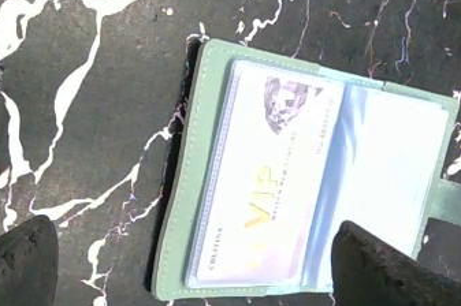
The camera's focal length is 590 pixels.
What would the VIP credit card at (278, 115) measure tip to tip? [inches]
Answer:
3.6 in end to end.
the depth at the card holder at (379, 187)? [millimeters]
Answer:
About 280 mm from the camera.
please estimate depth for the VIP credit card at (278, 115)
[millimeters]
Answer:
The depth is 240 mm.
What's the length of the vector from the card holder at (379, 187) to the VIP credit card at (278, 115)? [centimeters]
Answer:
Straight line: 7.3 cm.
